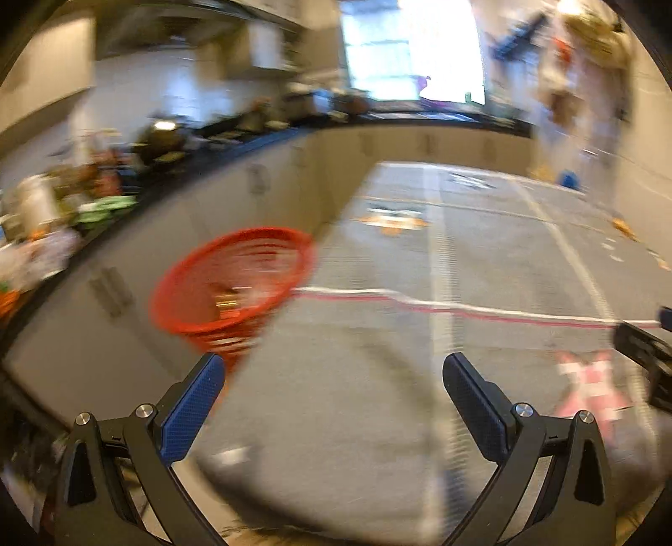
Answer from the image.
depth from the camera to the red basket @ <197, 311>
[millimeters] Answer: About 341 millimeters from the camera.
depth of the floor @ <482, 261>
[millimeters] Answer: About 256 millimeters from the camera.
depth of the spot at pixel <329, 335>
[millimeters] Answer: About 201 millimeters from the camera.
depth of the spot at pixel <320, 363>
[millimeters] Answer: About 181 millimeters from the camera.
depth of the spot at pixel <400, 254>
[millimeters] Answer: About 282 millimeters from the camera.
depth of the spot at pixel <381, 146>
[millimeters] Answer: About 1478 millimeters from the camera.
